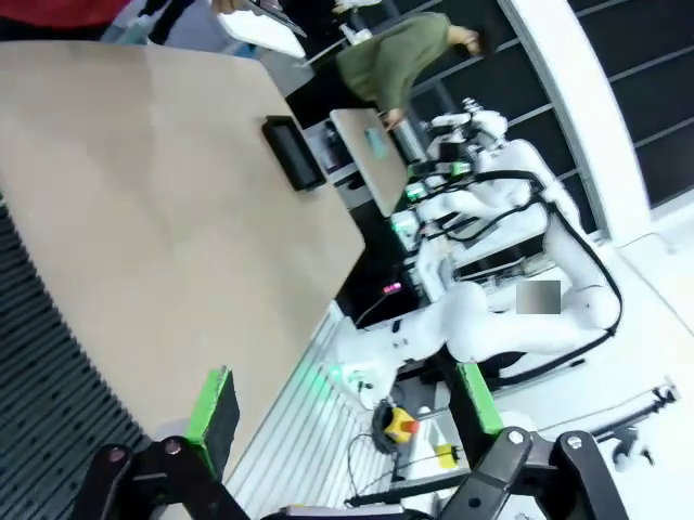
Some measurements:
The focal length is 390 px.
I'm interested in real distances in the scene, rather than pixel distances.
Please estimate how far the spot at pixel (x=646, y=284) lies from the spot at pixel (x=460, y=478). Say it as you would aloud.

Three hundred eighty-eight centimetres

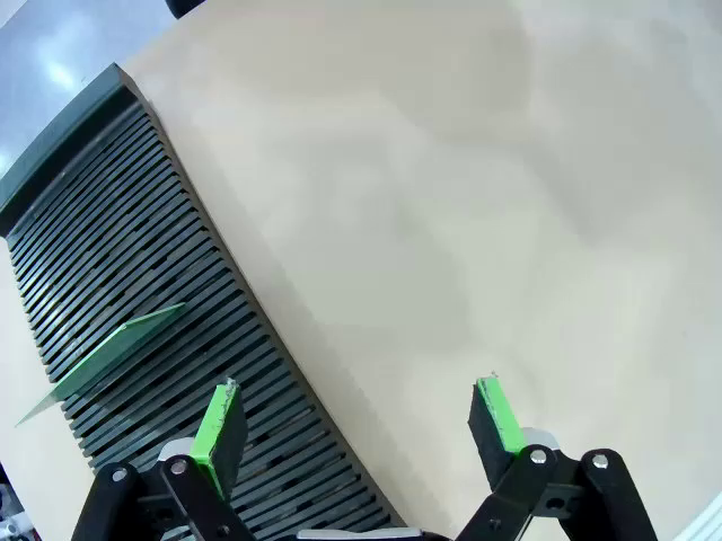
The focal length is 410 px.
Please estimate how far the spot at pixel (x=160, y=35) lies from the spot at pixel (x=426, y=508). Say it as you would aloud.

Forty-three centimetres

